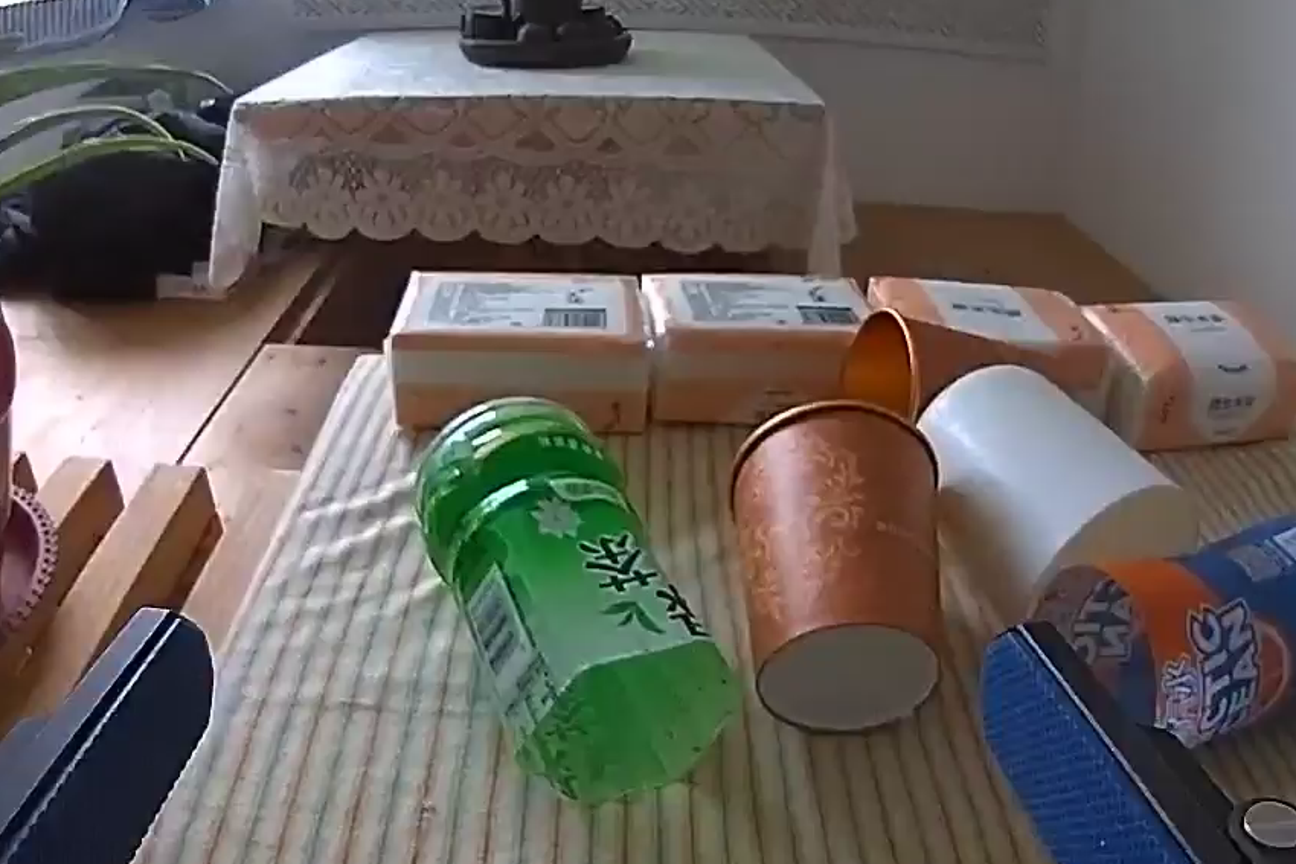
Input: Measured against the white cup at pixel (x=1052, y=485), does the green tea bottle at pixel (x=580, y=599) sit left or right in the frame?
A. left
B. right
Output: A.
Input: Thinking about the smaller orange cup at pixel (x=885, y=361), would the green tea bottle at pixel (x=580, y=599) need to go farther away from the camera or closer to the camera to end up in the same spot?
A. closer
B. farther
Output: B.
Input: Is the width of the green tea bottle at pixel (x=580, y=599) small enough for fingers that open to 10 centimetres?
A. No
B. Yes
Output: B.
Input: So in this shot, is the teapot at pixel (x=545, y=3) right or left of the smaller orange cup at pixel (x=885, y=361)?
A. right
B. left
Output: B.
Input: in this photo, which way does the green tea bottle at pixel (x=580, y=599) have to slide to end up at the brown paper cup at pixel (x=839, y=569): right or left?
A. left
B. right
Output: B.
